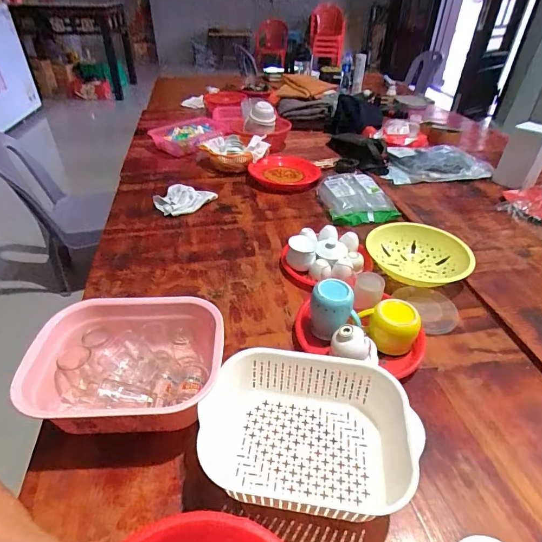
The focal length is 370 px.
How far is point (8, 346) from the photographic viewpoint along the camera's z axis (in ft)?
5.318

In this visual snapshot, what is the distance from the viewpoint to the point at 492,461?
57.1 centimetres

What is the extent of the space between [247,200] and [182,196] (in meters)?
0.213

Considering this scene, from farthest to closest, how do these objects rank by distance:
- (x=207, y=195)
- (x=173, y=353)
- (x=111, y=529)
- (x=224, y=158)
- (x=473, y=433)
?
(x=224, y=158)
(x=207, y=195)
(x=173, y=353)
(x=473, y=433)
(x=111, y=529)

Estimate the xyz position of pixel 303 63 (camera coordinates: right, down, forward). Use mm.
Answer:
(217, -1405, 2470)

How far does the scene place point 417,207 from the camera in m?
1.241

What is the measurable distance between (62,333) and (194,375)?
24.6 cm

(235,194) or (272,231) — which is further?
(235,194)

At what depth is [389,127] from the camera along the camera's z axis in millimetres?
1594

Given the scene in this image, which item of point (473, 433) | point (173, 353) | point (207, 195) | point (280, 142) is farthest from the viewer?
point (280, 142)

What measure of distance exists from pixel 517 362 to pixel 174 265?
31.03 inches

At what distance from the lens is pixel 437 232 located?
99.1 cm

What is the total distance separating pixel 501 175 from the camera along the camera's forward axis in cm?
133.2

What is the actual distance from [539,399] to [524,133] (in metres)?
0.965

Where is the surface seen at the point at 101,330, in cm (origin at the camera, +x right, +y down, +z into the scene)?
(-31.4, 11.0, 68.0)

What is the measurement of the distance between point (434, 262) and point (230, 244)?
0.554 metres

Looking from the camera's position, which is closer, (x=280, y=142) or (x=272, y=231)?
(x=272, y=231)

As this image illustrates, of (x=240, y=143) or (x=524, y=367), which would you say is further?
(x=240, y=143)

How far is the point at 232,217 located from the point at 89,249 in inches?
27.30

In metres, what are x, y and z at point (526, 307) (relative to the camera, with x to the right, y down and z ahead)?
(0.571, 0.080, 0.819)

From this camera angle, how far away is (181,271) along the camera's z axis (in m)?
0.933

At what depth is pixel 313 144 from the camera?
65.46 inches

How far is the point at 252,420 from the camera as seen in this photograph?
0.612 meters
